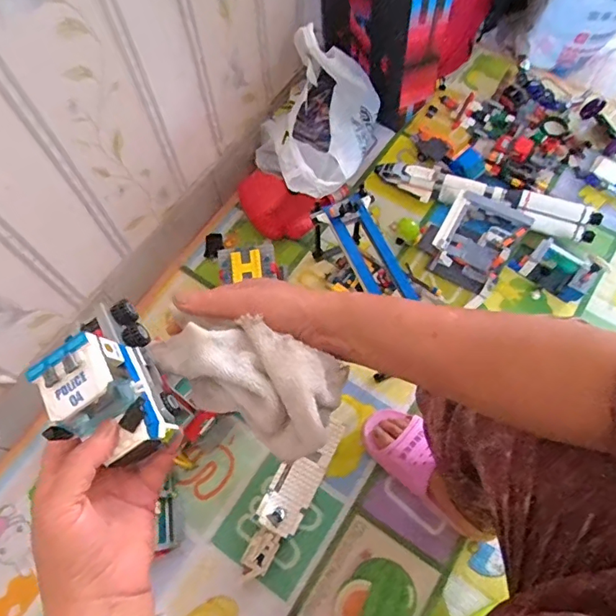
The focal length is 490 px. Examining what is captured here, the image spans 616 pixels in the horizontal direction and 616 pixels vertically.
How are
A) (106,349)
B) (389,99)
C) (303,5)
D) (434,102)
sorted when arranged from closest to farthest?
1. (106,349)
2. (303,5)
3. (389,99)
4. (434,102)

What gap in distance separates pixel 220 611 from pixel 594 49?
1411 mm

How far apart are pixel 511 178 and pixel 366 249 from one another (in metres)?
0.35

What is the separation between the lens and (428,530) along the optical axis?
0.77 meters

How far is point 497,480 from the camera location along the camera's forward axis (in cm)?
43.7

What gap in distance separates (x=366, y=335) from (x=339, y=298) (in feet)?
0.12

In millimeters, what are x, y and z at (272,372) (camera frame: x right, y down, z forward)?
(-26, 48, 363)

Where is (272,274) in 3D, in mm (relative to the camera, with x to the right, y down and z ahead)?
(-59, -56, 829)

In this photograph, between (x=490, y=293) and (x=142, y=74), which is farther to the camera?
(x=490, y=293)

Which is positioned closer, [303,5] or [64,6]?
[64,6]

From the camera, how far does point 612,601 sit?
36.4 centimetres

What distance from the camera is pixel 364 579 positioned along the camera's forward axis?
749 mm

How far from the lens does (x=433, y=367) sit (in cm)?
36.7

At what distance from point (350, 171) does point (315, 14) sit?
0.33 metres

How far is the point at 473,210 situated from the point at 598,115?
1.276ft

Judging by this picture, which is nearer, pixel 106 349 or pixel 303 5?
pixel 106 349

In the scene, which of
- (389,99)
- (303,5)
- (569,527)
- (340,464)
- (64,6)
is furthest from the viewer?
(389,99)

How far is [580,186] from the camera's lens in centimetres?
102.2

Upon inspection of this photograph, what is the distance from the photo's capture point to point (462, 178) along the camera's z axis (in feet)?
3.18

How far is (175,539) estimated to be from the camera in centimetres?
77.0

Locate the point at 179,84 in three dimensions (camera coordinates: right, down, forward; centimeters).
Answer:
(-19.3, -33.5, 74.0)

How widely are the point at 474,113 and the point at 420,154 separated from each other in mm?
171

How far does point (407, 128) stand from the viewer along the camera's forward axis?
1111 mm
